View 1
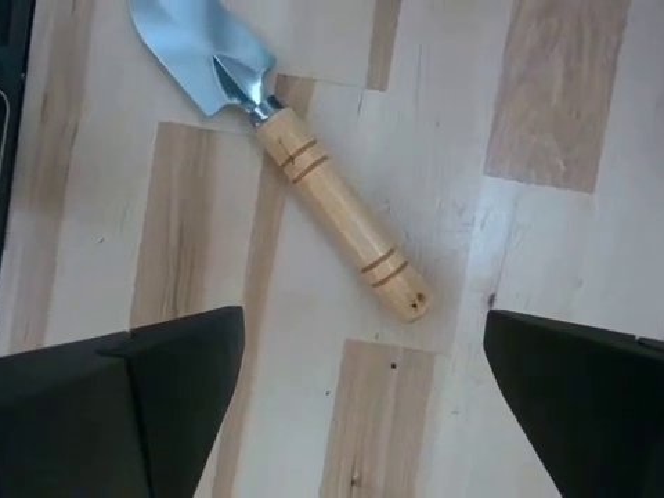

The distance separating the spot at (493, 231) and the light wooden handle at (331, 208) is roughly 6.8 centimeters.
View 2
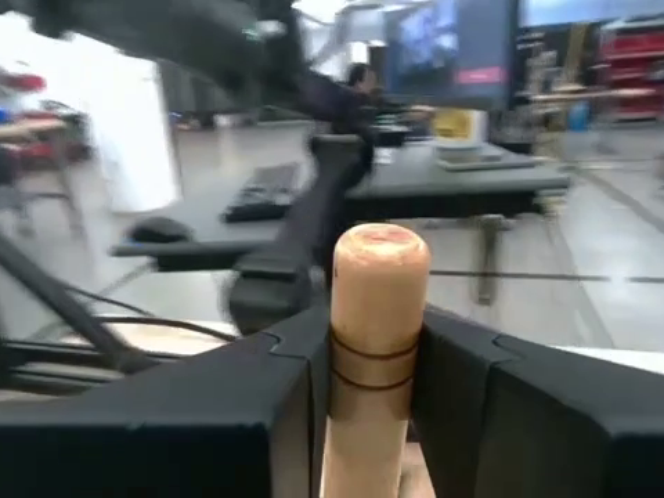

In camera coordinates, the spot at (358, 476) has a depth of 9.3 centimeters.
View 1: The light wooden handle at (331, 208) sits 16.9 centimeters from the camera.
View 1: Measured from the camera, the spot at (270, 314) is 18.3 centimeters away.
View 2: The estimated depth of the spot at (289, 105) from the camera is 37.7 centimeters.
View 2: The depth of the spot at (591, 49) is 459.7 centimeters.
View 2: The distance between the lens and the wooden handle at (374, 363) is 8.5 centimeters.
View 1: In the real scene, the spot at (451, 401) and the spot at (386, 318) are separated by 4.5 centimeters, point to point.
